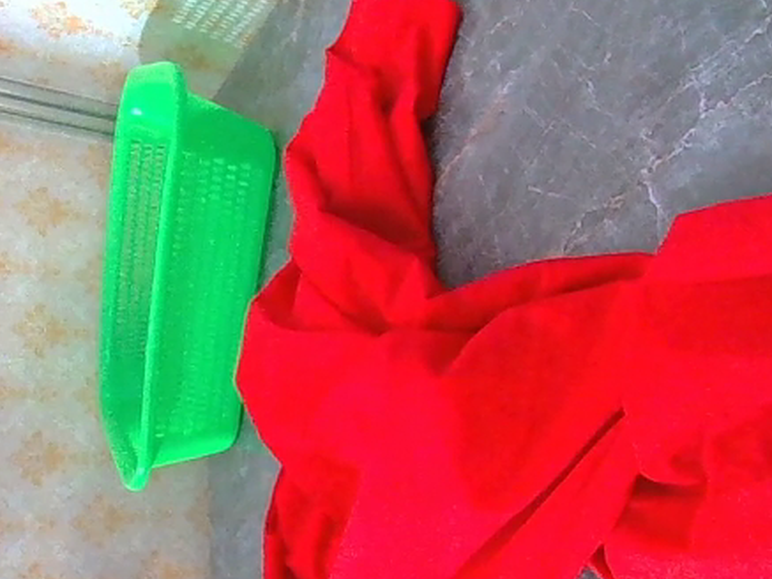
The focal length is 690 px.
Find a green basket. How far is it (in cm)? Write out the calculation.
Pixel: (193, 163)
Endpoints: (168, 462), (199, 98)
Apparent size = sqrt((199 - 168)^2 + (462 - 98)^2) = 365 px
Real size: about 31.0 cm
Distance from the camera = focal length * real size / apparent size = 690 * 31.0 / 365 = 58.6 cm
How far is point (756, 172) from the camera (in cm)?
24.5
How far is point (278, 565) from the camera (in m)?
0.47
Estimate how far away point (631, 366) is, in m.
0.25
